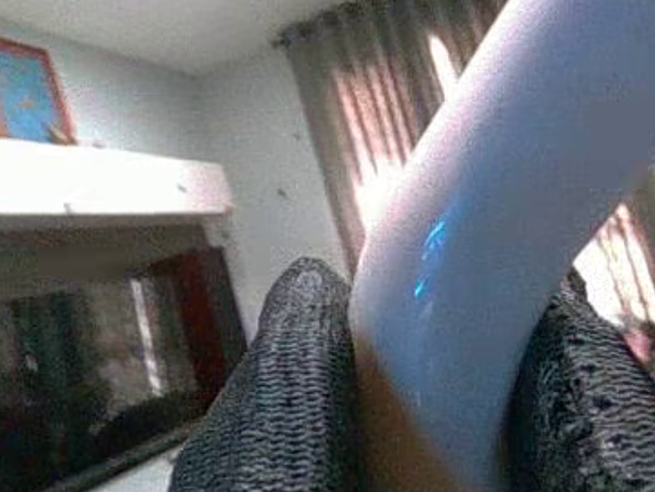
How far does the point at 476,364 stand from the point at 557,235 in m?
0.016

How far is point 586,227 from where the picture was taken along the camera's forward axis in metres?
0.076

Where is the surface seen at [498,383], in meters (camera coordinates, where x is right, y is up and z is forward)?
(0.017, -0.014, 0.074)

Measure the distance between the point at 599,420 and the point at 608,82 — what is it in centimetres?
3.3

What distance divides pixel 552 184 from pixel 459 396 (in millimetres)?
23

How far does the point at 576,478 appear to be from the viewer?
0.198 ft

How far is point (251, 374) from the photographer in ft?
0.237

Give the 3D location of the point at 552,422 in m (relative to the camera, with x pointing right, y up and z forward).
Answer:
(0.020, -0.016, 0.066)

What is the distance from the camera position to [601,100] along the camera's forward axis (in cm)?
7.2

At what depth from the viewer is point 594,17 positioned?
0.235 ft

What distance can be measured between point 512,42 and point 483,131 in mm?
10

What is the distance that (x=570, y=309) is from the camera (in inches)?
3.09

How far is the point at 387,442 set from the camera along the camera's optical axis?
0.254 ft

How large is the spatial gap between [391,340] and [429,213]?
1.4 cm

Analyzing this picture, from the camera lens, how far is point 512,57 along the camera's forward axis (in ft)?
0.246

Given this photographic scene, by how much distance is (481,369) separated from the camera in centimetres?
7.4

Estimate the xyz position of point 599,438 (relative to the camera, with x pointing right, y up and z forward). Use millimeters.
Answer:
(23, -16, 61)
